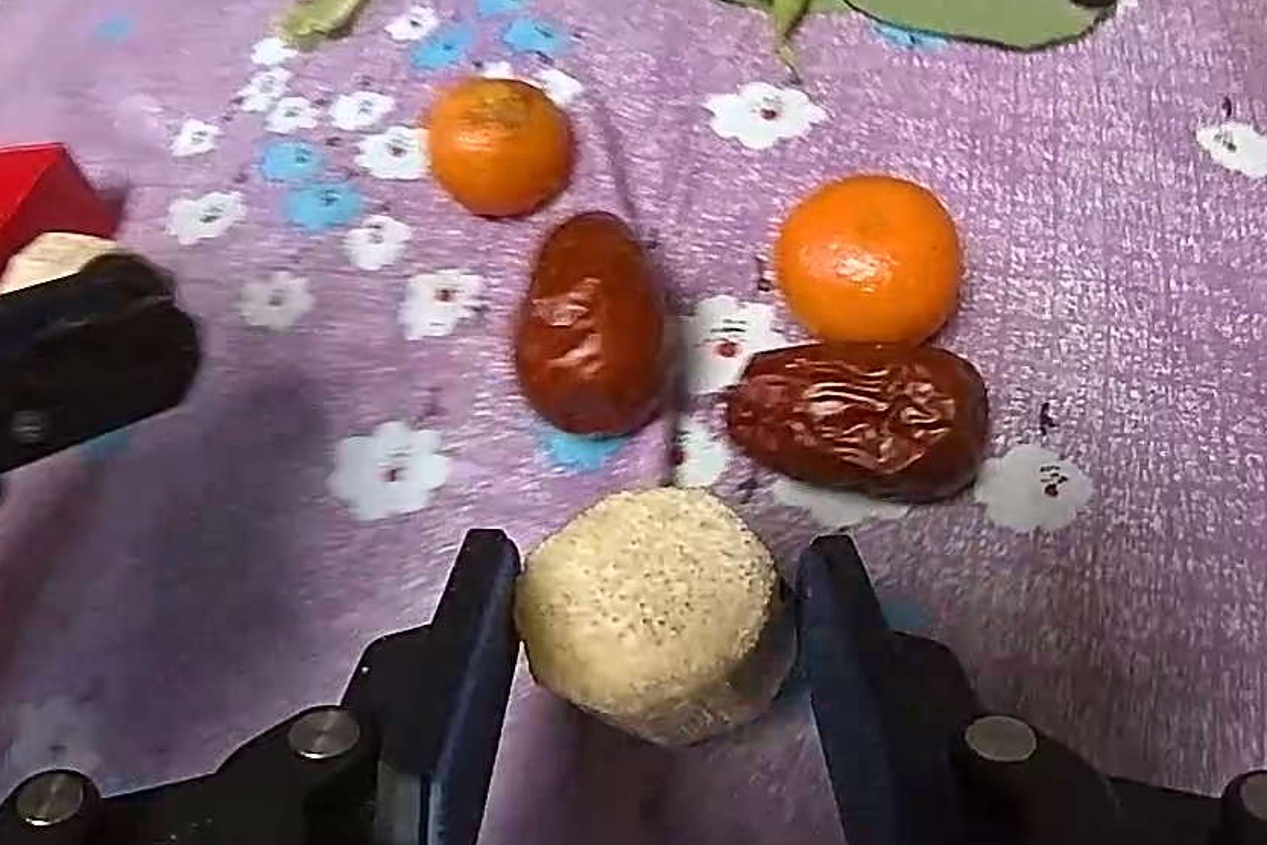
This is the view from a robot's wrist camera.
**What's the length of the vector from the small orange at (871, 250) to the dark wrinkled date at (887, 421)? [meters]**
0.032 meters.

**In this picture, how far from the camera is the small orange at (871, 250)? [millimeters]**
156 millimeters.

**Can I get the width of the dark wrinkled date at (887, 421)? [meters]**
0.023 meters.

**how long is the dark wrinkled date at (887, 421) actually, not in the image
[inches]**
1.7 inches.

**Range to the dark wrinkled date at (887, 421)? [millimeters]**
140 millimeters.

